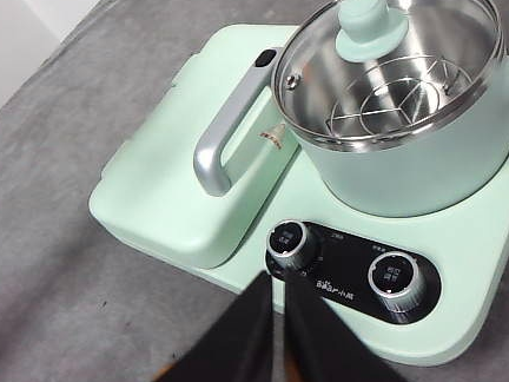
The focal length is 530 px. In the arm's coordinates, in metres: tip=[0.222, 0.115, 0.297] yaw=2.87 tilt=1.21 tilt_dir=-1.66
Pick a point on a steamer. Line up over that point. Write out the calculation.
Steamer: pixel (420, 179)
Going straight down, the gripper lands: below the image
Offset right in the image ≈ 0.022 m
Offset up in the image ≈ 0.170 m
Image right, in the arm's axes = (cos(yaw), sin(yaw)) = (cos(2.87), sin(2.87)) = (-0.963, 0.268)
Image up, in the arm's axes = (-sin(yaw), cos(yaw)) = (-0.268, -0.963)
Move = offset right * image right + offset up * image up = 0.022 * (-0.963, 0.268) + 0.170 * (-0.268, -0.963) = (-0.067, -0.158) m
New position = tip + move = (0.222, 0.115) + (-0.067, -0.158) = (0.155, -0.043) m
Distance to move = sqrt((-0.067)^2 + (-0.158)^2) = 0.172 m
Already lined up (within 0.02 m)? 0.172 >= 0.02, so no
